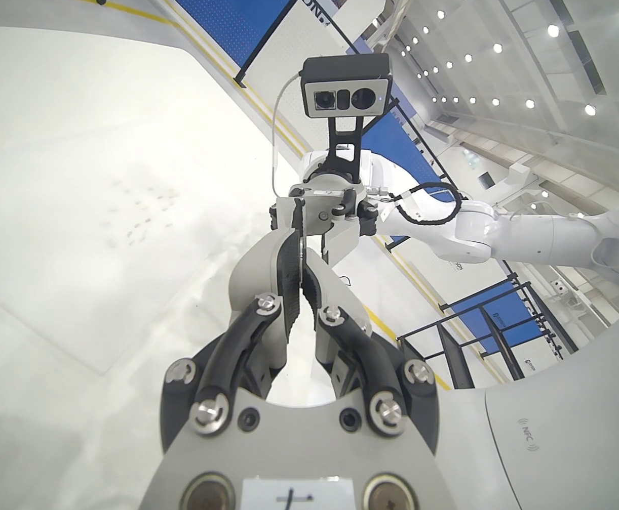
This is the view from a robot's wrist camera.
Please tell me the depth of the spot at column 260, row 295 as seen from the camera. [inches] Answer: The depth is 3.4 in.
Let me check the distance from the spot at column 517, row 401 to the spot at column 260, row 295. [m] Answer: About 0.410 m apart.
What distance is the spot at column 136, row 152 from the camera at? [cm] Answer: The spot at column 136, row 152 sits about 29.9 cm away.
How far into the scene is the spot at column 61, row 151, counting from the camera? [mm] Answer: Close to 226 mm.
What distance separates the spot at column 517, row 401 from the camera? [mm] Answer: 306 mm.
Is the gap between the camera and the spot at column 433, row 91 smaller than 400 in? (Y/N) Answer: Y
